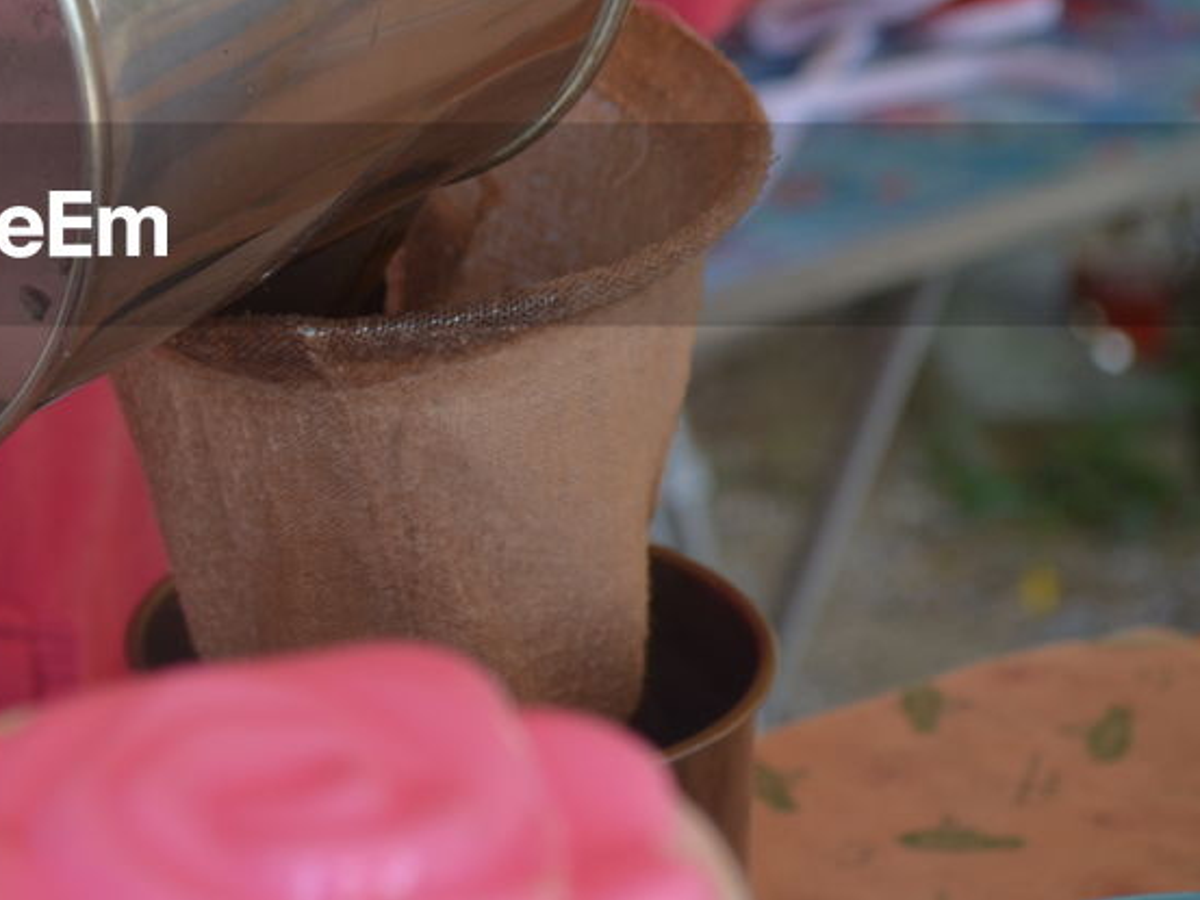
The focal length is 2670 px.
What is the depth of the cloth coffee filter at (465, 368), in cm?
54.5
